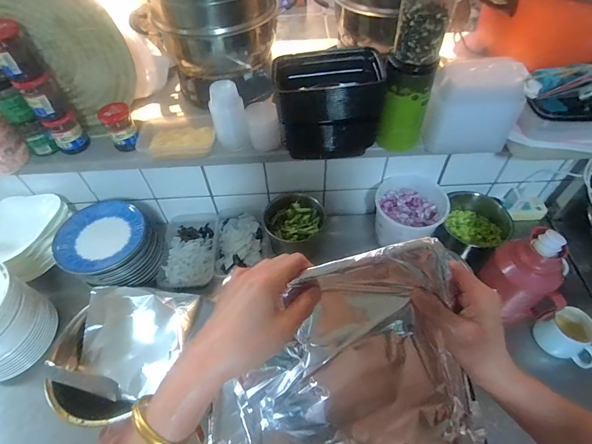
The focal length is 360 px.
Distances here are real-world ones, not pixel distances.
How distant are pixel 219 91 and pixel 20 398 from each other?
76.6 cm

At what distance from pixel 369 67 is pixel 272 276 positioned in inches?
19.90

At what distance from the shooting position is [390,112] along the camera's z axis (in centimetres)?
71.6

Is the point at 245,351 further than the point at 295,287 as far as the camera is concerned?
No

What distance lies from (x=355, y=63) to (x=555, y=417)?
1.981 feet

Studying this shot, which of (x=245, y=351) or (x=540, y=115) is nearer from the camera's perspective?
(x=245, y=351)

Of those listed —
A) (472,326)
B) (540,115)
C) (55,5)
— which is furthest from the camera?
(540,115)

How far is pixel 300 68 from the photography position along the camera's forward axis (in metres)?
0.690

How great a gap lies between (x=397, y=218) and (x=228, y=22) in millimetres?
588

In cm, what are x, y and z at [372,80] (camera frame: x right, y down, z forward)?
(14.5, -26.8, 67.8)

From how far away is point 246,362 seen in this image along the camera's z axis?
30.0 cm

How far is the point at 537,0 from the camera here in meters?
0.794

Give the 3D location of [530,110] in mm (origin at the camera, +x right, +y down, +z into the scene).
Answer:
(476, -226, 725)

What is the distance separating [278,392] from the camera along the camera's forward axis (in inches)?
14.74

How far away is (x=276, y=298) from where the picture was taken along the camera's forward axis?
1.084 ft

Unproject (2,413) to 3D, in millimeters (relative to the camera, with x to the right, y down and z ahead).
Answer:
(-608, 397, 737)

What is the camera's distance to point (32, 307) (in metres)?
0.772

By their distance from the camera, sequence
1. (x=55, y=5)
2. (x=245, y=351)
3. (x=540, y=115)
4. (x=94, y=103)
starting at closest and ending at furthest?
(x=245, y=351) → (x=55, y=5) → (x=540, y=115) → (x=94, y=103)

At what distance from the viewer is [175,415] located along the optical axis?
10.78 inches

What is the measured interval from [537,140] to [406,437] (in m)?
0.690

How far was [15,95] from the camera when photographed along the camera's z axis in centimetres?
70.3

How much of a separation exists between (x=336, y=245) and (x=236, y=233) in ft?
0.953

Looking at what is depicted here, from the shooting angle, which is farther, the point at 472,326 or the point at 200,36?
the point at 200,36
